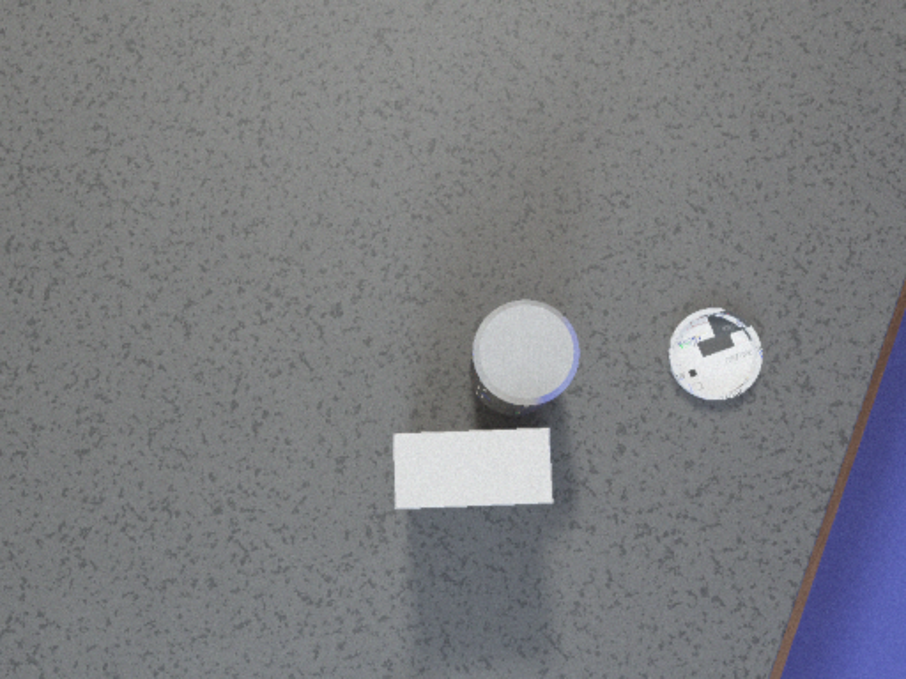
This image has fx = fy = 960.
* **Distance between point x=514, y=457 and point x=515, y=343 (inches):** 2.8
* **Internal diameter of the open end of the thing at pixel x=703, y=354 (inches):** 2.4
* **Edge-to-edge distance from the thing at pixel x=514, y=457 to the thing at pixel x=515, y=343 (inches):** 0.6
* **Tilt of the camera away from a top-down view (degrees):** 8
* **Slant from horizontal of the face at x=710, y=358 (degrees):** 0
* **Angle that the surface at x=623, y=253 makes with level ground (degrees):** 0
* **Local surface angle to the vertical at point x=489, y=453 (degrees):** 90
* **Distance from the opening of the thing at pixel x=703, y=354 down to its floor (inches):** 0.4
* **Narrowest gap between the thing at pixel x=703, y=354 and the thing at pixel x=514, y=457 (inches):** 4.5
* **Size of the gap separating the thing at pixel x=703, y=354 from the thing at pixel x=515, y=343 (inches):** 3.2
